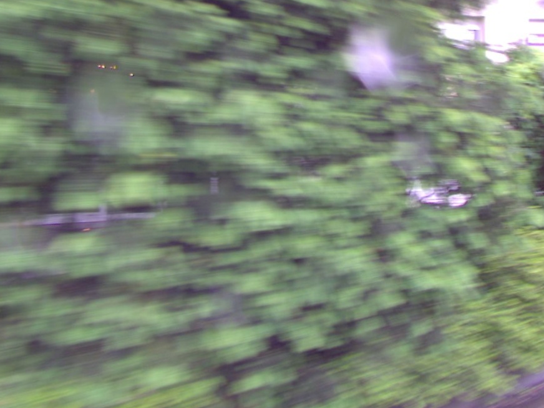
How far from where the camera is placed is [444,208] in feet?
31.8

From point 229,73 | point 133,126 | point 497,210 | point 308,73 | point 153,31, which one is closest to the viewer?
point 133,126

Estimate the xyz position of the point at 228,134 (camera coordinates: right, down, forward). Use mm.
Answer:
(-167, -253, 2322)

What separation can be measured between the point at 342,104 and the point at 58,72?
120 cm

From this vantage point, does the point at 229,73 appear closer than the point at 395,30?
Yes

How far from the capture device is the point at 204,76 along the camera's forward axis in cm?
236

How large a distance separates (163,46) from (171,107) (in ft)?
0.85

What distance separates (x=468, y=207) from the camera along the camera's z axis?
20.7 ft

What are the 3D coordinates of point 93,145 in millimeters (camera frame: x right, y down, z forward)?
(-638, -201, 2207)

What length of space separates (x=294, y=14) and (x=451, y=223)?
538 centimetres

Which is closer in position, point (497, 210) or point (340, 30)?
point (340, 30)

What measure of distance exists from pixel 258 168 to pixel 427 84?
1047 millimetres

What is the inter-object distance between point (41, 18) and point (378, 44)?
144cm

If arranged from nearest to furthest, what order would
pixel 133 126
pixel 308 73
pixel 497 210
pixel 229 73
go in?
1. pixel 133 126
2. pixel 229 73
3. pixel 308 73
4. pixel 497 210

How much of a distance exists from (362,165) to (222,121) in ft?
2.21

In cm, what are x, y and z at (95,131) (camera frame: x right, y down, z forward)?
(-62, -24, 215)

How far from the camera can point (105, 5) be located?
6.93ft

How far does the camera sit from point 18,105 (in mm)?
2069

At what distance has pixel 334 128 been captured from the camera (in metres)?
2.63

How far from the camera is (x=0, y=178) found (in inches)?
83.4

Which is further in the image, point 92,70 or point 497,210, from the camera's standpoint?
point 497,210

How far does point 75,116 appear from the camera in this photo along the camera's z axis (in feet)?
7.18

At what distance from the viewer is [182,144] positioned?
2.16 metres
